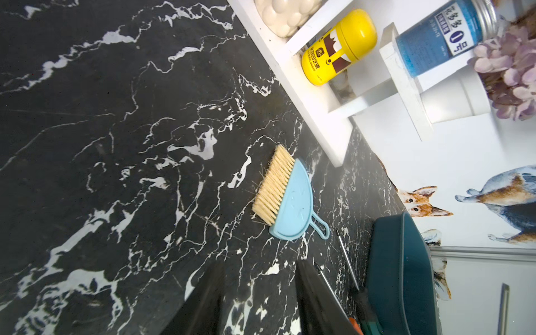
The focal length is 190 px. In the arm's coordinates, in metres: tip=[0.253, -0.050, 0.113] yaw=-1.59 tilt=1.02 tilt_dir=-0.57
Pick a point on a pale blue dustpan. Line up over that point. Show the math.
Pale blue dustpan: at (296, 214)
Where the gripper would land: (186, 255)
Gap right in the image ~ 0.152 m
Gap up in the image ~ 0.043 m
Image right, in the arm's axes = (cos(yaw), sin(yaw)) = (cos(-1.59), sin(-1.59)) = (-0.019, -1.000)
Image up, in the arm's axes = (-sin(yaw), cos(yaw)) = (1.000, -0.019)
Move = gap right * image right + gap up * image up = 0.152 * (-0.019, -1.000) + 0.043 * (1.000, -0.019) = (0.040, -0.153) m
Goal = tip + move = (0.253, -0.050) + (0.040, -0.153) = (0.293, -0.203) m
Distance to move = sqrt(0.040**2 + (-0.153)**2) = 0.158 m
Lined up before moving (within 0.02 m)? 0.158 >= 0.02, so no
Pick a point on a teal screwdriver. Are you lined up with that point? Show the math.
Teal screwdriver: at (367, 311)
Where the gripper would land: (186, 255)
Gap right in the image ~ 0.292 m
Gap up in the image ~ -0.091 m
Image right, in the arm's axes = (cos(yaw), sin(yaw)) = (cos(-1.59), sin(-1.59)) = (-0.019, -1.000)
Image up, in the arm's axes = (-sin(yaw), cos(yaw)) = (1.000, -0.019)
Move = gap right * image right + gap up * image up = 0.292 * (-0.019, -1.000) + (-0.091) * (1.000, -0.019) = (-0.097, -0.290) m
Goal = tip + move = (0.253, -0.050) + (-0.097, -0.290) = (0.156, -0.340) m
Distance to move = sqrt((-0.097)**2 + (-0.290)**2) = 0.306 m
Lined up (within 0.02 m)? 0.306 >= 0.02, so no
